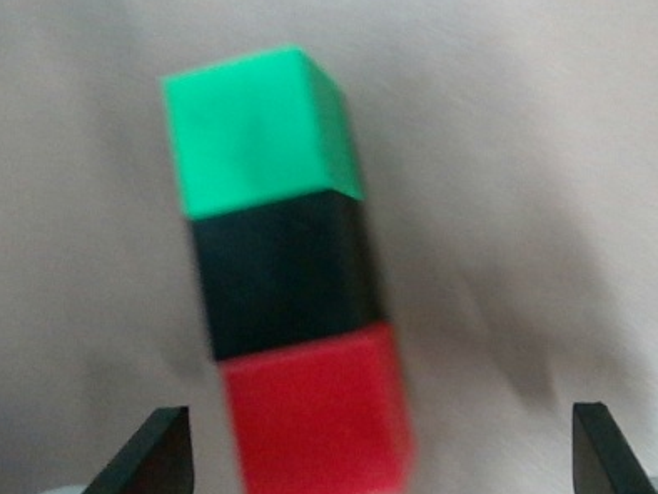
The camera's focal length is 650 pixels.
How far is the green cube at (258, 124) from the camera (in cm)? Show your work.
Real size ≈ 3.3 cm
Edge pixels: (247, 57), (272, 200)
Apparent size = √((272 − 247)² + (200 − 57)²) = 145 px
Distance from the camera = focal length × real size ÷ apparent size = 650 × 3.3 ÷ 145 = 14.8 cm
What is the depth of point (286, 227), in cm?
14.0
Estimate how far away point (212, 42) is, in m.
0.189
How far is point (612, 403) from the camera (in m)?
0.165
